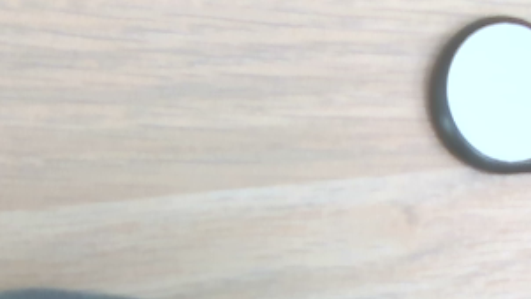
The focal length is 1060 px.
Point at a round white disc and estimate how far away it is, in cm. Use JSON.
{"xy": [507, 74], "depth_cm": 23.3}
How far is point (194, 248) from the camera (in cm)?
22.0
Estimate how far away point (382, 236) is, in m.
0.230
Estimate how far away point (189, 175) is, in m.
0.220
